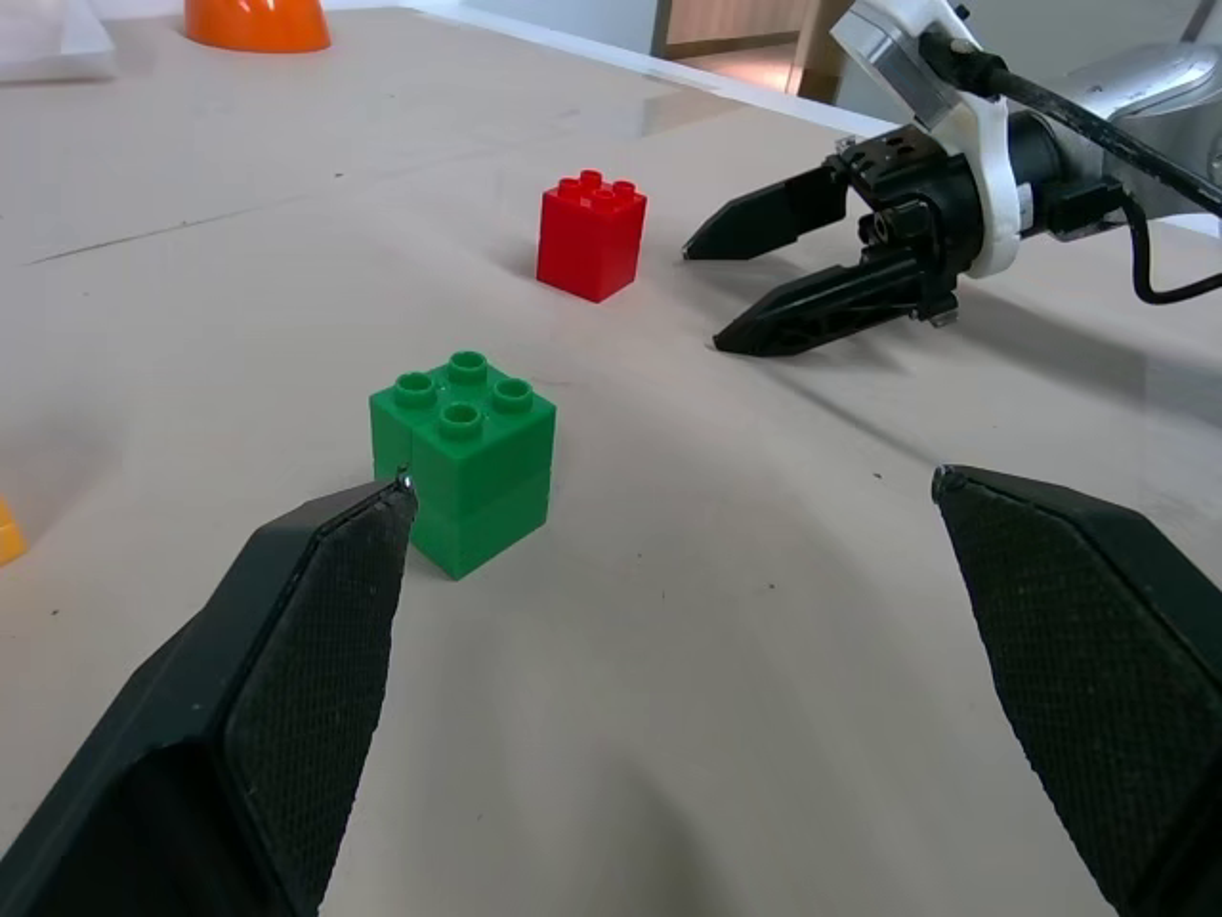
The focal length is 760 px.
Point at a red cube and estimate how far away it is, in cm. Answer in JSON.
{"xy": [589, 234], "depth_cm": 28.7}
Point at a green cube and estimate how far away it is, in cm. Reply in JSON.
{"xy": [464, 451], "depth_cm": 16.1}
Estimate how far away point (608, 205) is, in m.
0.282
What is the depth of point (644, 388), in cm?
25.7
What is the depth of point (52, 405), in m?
0.207
